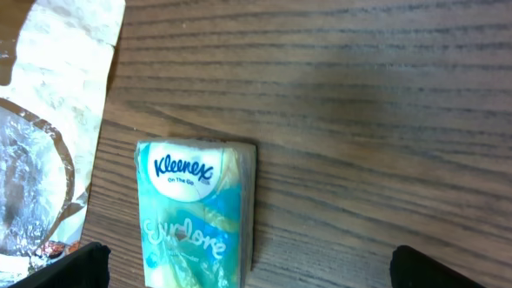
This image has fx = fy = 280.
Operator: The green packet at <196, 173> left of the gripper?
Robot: Yes.
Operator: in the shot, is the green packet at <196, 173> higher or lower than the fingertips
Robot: Higher.
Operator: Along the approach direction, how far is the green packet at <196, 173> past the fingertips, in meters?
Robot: Approx. 0.034 m.
